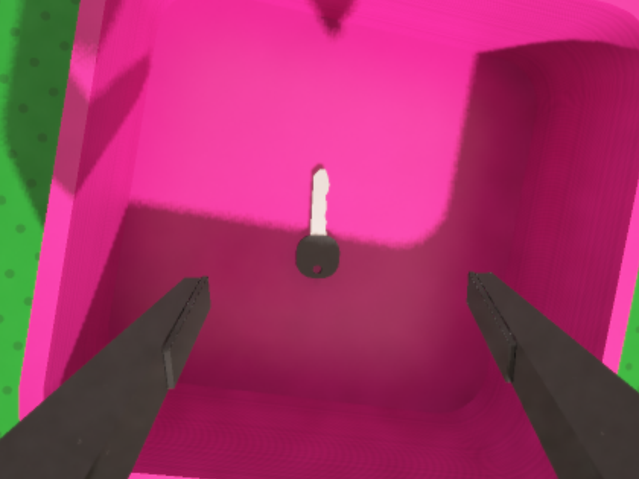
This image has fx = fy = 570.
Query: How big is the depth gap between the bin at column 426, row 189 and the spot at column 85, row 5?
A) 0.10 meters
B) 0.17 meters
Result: A
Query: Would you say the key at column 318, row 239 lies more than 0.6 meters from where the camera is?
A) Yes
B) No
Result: B
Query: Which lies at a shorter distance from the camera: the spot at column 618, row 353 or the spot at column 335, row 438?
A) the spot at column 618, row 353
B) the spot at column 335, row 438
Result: A
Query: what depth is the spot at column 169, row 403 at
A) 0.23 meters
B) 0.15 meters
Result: A
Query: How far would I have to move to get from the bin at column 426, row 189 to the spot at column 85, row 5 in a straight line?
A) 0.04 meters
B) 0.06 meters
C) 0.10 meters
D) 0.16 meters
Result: D
